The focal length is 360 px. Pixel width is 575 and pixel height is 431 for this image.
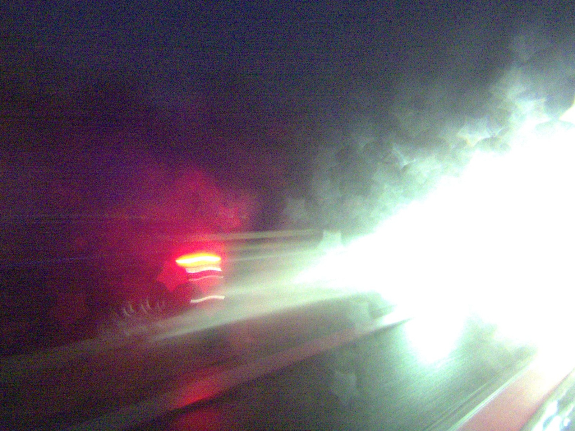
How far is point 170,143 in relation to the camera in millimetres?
20526

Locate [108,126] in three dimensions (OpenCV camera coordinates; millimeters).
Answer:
(-10194, -4907, 20438)

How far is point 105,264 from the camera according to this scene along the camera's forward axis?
3786 millimetres

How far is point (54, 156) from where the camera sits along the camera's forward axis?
17503mm

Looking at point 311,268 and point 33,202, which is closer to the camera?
point 311,268

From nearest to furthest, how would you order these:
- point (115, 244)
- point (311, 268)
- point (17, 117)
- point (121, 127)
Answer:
1. point (115, 244)
2. point (311, 268)
3. point (17, 117)
4. point (121, 127)

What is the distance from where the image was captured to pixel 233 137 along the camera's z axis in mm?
23216

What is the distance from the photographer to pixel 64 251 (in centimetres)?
374

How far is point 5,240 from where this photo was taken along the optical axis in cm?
346

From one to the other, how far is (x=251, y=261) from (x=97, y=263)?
8077mm

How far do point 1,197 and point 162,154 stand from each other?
7.22 m

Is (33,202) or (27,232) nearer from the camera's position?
(27,232)

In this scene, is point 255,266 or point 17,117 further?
point 17,117

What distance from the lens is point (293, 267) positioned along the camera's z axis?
396 inches

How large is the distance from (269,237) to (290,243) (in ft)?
7.58

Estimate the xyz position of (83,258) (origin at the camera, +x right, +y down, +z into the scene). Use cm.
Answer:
(-211, 43, 371)

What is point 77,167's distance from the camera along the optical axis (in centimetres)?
2007

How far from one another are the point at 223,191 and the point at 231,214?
6.49 ft

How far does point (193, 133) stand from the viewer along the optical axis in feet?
69.9

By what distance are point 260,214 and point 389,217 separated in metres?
15.6

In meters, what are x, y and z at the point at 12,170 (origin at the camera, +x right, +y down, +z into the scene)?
(-12.30, -1.96, 16.09)

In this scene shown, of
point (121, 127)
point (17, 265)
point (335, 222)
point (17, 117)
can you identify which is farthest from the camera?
point (335, 222)

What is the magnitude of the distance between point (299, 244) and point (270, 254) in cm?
564
